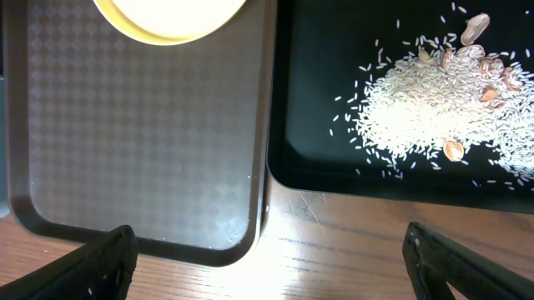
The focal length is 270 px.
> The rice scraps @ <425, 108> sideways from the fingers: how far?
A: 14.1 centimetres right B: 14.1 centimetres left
A: 14.1 centimetres right
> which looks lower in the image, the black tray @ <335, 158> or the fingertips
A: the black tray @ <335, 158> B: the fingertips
B: the fingertips
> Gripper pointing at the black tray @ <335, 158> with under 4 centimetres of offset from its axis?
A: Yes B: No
B: No
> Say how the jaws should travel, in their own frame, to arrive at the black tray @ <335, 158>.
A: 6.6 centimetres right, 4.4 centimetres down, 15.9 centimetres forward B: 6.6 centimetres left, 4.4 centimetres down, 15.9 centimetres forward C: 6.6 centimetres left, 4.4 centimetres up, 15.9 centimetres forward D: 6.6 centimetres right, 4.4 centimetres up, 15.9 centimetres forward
A: 6.6 centimetres right, 4.4 centimetres down, 15.9 centimetres forward
